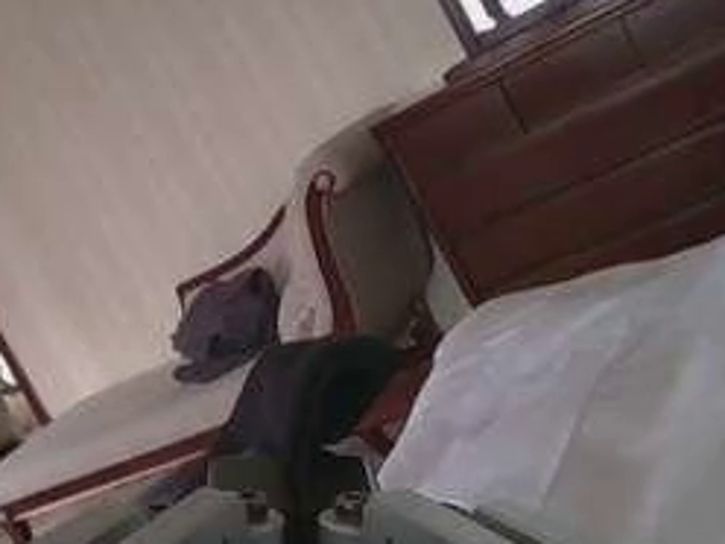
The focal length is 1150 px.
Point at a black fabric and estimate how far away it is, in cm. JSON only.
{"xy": [226, 323], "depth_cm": 366.8}
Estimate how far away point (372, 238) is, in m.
3.434
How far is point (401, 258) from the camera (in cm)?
360.5
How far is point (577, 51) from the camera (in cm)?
302.1
